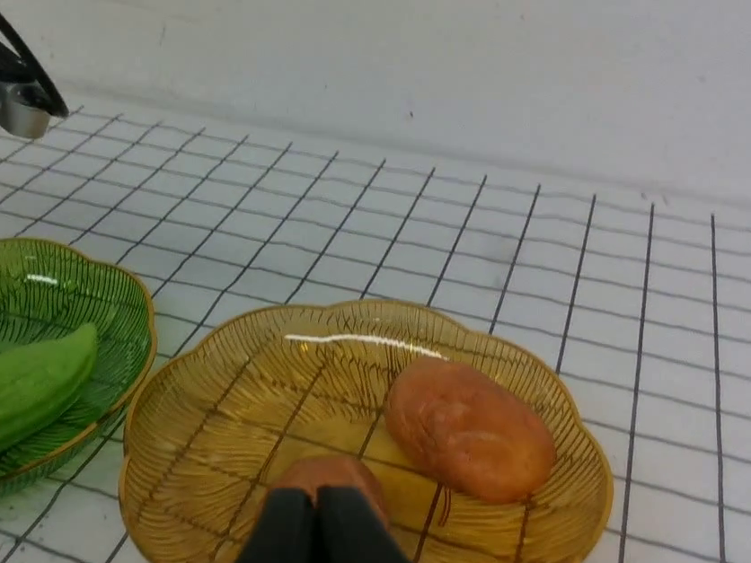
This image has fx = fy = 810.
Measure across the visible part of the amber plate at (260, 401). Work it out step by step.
Physical size ≈ 25.6 cm
Edges: (125, 429), (612, 493)
Apparent size = √((612 - 125)² + (493 - 429)²) = 491 px
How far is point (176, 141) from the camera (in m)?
0.839
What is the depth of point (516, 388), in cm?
49.2
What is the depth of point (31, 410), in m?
0.474
